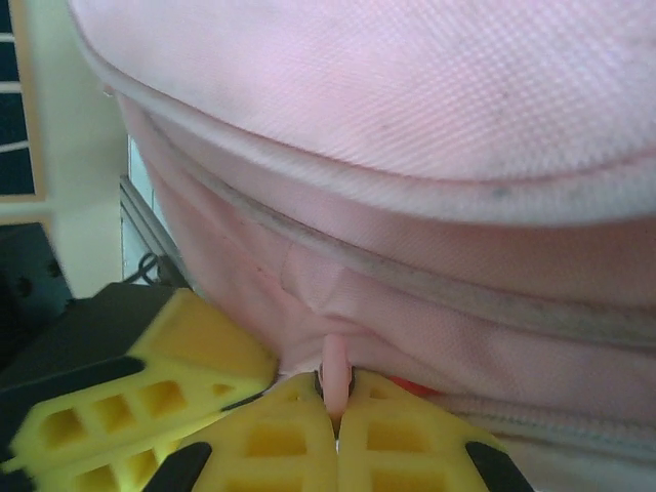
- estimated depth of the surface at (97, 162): 57.9 cm
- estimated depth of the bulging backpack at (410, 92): 6.5 cm
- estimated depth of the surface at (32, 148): 52.8 cm
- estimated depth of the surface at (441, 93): 6.3 cm
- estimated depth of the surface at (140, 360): 10.0 cm
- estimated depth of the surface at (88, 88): 52.4 cm
